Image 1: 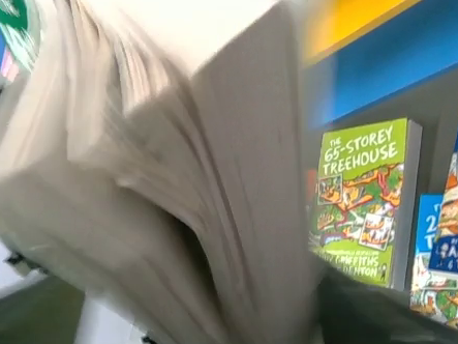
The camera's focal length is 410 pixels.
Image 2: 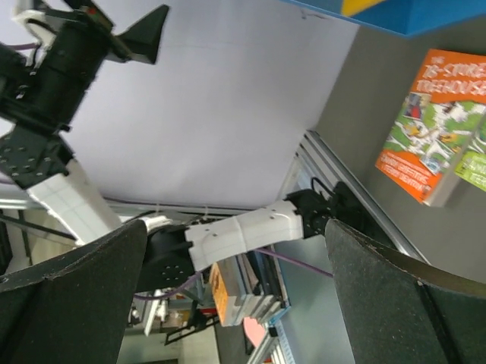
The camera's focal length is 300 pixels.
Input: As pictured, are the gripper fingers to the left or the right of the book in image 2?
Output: left
